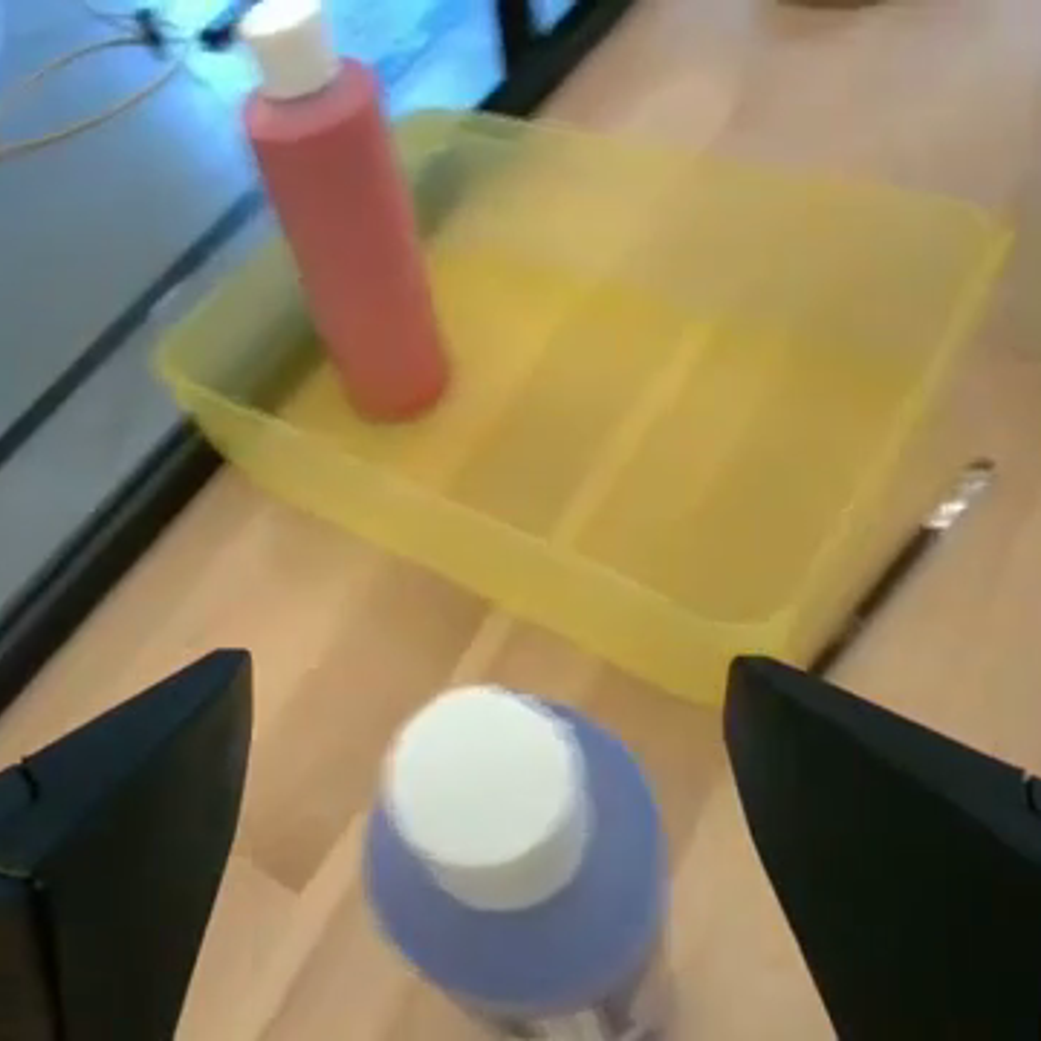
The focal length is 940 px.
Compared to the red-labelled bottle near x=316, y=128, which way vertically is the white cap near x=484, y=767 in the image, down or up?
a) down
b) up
a
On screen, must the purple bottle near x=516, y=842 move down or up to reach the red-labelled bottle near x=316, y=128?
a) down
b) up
b
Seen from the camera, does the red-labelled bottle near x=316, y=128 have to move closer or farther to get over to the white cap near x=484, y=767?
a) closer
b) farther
a
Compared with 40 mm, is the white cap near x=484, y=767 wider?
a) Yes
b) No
b
